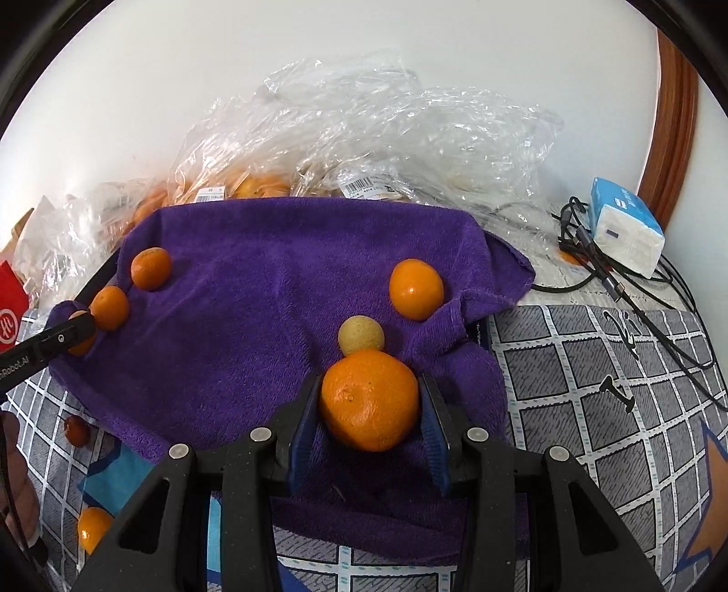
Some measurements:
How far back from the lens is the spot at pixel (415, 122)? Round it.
9 inches
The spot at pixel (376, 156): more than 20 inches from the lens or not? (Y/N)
N
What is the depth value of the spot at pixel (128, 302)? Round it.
7 inches
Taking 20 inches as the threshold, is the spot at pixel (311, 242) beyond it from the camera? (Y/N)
N
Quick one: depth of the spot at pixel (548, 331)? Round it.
6 inches
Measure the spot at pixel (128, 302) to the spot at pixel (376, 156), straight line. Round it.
10 inches
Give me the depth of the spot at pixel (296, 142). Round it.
10 inches
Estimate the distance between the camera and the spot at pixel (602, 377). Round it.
5 inches
